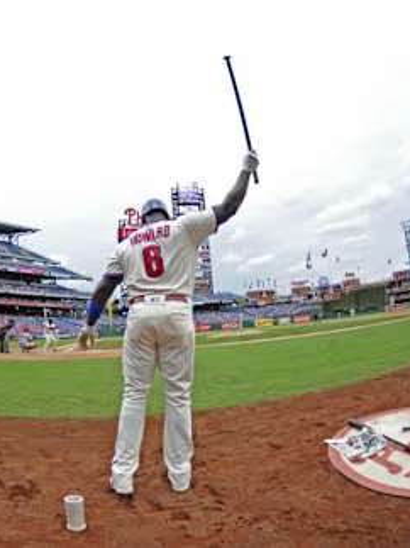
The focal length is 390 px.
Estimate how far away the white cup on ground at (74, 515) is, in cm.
246.9
